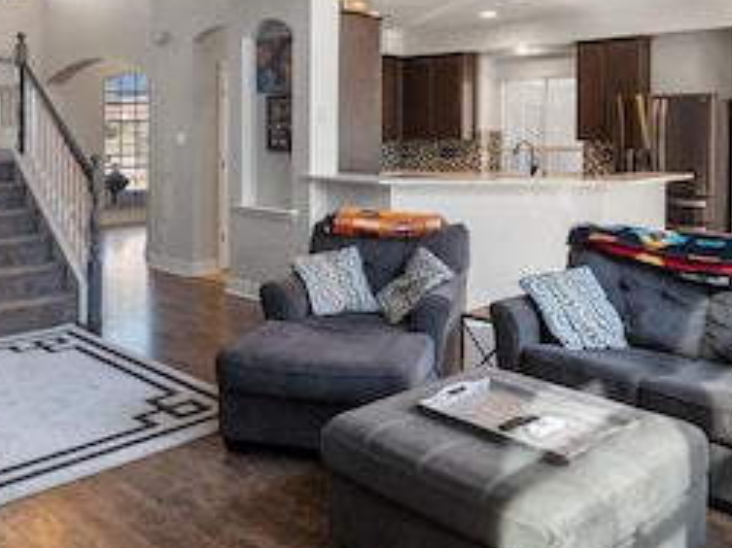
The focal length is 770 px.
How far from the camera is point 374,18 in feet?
21.3

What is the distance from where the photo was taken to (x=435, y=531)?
240cm

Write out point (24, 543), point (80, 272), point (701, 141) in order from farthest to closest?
point (701, 141) > point (80, 272) > point (24, 543)

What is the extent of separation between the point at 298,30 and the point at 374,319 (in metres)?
2.93

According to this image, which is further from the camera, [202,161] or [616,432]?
[202,161]

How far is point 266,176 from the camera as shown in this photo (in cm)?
684

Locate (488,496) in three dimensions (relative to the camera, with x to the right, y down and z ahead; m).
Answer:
(0.32, 0.58, 2.25)

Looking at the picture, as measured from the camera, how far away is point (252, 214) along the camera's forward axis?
665 cm

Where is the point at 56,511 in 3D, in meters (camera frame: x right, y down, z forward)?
(-1.16, 0.85, 3.02)

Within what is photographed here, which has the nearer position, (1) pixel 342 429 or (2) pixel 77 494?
(1) pixel 342 429

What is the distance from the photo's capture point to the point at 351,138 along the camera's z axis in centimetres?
659

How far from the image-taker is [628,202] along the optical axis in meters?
6.44

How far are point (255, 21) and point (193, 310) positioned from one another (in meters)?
2.48

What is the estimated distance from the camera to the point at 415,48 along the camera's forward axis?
992 centimetres

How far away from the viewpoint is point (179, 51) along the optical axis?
24.8ft

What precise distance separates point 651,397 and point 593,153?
181 inches

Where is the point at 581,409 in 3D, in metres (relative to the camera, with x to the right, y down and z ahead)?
(0.71, 0.42, 2.74)

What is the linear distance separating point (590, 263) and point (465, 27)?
592 cm

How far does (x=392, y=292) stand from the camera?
4.12 metres

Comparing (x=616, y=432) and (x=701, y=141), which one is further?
(x=701, y=141)

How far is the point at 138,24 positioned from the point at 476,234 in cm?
576

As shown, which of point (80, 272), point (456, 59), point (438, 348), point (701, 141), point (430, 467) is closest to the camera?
point (430, 467)

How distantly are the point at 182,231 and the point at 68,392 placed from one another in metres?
3.66
